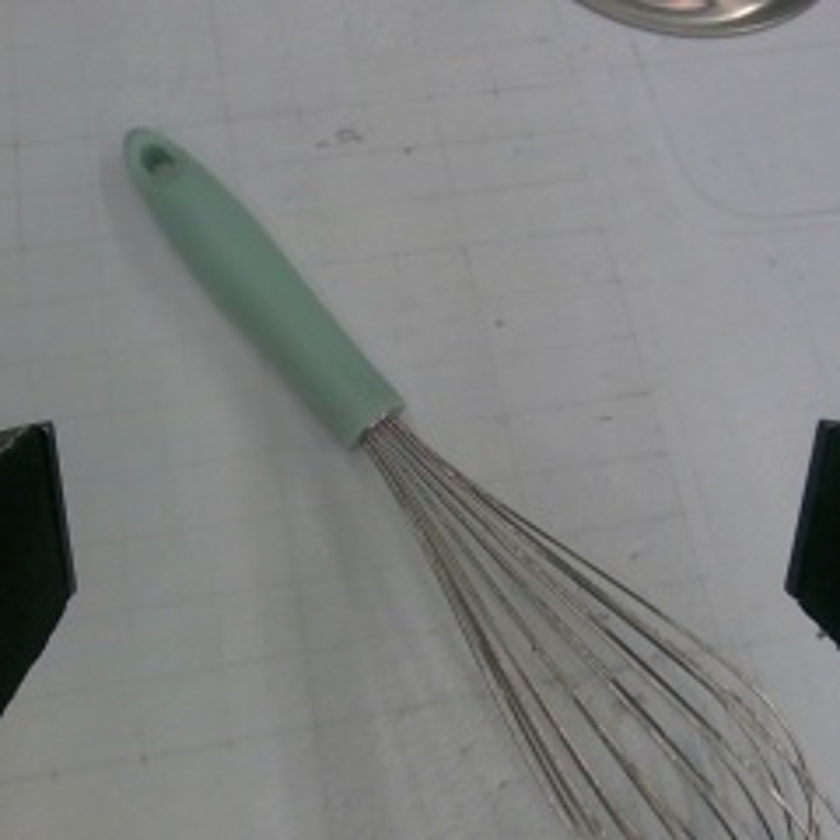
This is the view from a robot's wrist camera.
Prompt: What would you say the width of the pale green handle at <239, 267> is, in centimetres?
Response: Approximately 2.3 centimetres.

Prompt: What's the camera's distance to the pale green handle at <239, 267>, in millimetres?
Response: Approximately 223 millimetres.

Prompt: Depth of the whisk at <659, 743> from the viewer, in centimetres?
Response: Approximately 21.0 centimetres.

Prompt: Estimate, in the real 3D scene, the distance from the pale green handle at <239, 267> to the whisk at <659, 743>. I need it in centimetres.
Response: Approximately 18.0 centimetres.

